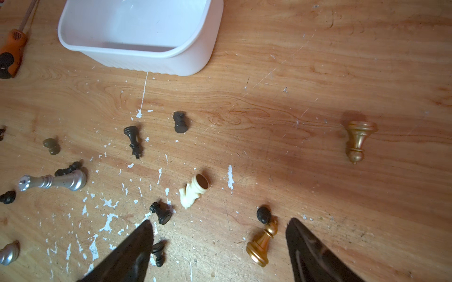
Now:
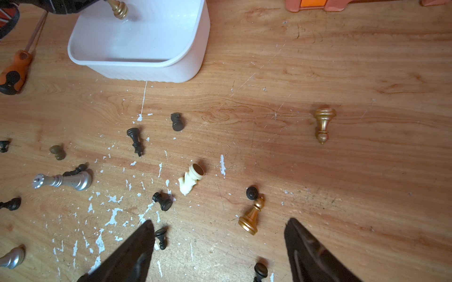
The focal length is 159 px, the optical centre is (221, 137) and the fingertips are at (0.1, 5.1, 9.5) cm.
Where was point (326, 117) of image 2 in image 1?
[364, 132]
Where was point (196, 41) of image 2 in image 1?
[205, 27]
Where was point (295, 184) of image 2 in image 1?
[316, 209]
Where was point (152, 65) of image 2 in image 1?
[153, 55]
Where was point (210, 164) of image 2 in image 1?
[216, 174]
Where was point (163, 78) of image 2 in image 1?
[166, 70]
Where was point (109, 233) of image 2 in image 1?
[103, 240]
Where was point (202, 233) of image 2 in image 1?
[203, 252]
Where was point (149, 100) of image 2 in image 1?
[150, 95]
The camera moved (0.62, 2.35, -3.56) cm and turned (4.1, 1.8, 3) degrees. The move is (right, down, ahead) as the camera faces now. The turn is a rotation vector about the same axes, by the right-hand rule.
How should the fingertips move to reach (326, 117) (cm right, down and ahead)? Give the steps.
Match in image 1: (364, 132)
Lens distortion: small
With the camera's turn undone = (364, 132) rotated by (-4.1, -1.8, -3) degrees = (355, 136)
Disparity in x = 355 - 326 = 29 px
Pixels from centre = 355 - 221 = 134 px
Depth = (focal length × move right - pixels from centre × move ahead) / disparity = (159 × 0.62 - 134 × (-3.56)) / 29 = (98.58 - (-477.04)) / 29 = 575.62 / 29 = 19.8 cm
Right of the camera ≈ 13.2 cm
Down from the camera ≈ -2.4 cm
Offset = (right, down, depth) - fingertips = (13.2, -2.4, 19.8) - (0.1, 5.1, 9.5) = (13.1, -7.5, 10.3) cm
If I closed now, would that point be between the fingertips? no
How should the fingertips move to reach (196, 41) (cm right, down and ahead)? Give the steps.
Match in image 1: (205, 27)
Lens distortion: small
With the camera's turn undone = (205, 27) rotated by (-4.1, -1.8, -3) degrees = (196, 44)
Disparity in y = 44 - 41 = 3 px, too small to triangulate
Depth by eye ≈ 24.1 cm
Right of the camera ≈ -3.8 cm
Down from the camera ≈ -13.6 cm
Offset = (right, down, depth) - fingertips = (-3.8, -13.6, 24.1) - (0.1, 5.1, 9.5) = (-3.9, -18.7, 14.6) cm
If I closed now, would that point be between the fingertips? no
